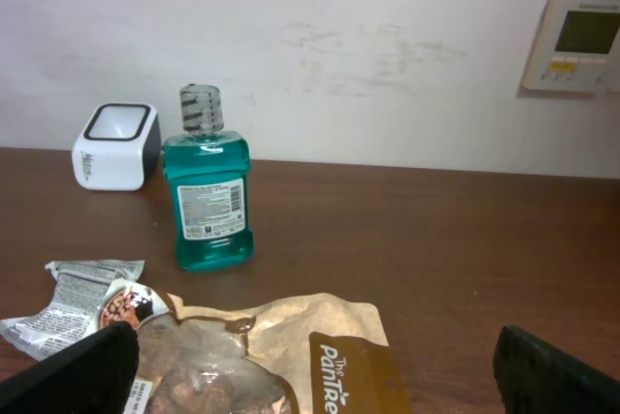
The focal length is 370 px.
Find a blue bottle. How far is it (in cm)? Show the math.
Pixel: (207, 161)
Endpoints: (167, 178), (246, 175)
Size in pixels = √((246 − 167)² + (178 − 175)²) = 79 px
Real size ≈ 6.8 cm
Depth = focal length × real size / size in pixels = 370 × 6.8 / 79 = 31.8 cm
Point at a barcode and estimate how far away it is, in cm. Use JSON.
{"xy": [238, 188], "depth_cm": 34.6}
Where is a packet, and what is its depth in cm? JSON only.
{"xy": [286, 357], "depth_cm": 24.9}
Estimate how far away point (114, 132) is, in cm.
50.2
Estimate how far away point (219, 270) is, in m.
0.38
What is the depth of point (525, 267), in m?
0.41
